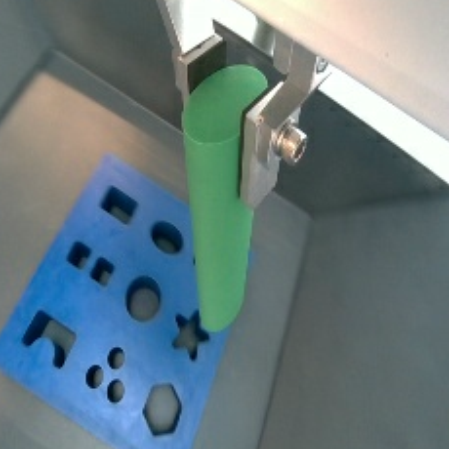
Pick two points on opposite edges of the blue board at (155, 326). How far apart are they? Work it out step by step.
Physical size ≈ 22.6 cm
Edges: (44, 262), (217, 363)
Apparent size = √((217 - 44)² + (363 - 262)²) = 200 px
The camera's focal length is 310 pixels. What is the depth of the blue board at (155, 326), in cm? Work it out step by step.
Depth = focal length × physical size / apparent size = 310 × 22.6 / 200 = 35.0 cm
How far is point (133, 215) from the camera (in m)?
0.40
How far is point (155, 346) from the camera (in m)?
0.36
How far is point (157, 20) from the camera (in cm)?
42.0
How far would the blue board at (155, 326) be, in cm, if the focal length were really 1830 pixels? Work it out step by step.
Depth = focal length × physical size / apparent size = 1830 × 22.6 / 200 = 206.8 cm
